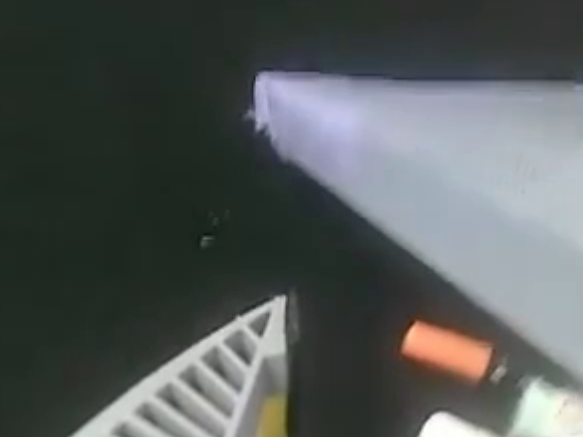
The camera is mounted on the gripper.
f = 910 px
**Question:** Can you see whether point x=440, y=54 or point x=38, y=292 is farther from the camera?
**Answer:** point x=440, y=54

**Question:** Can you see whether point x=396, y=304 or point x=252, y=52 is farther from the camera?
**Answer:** point x=252, y=52

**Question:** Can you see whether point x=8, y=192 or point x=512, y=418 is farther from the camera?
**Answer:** point x=8, y=192

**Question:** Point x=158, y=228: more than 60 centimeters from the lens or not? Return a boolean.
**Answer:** false

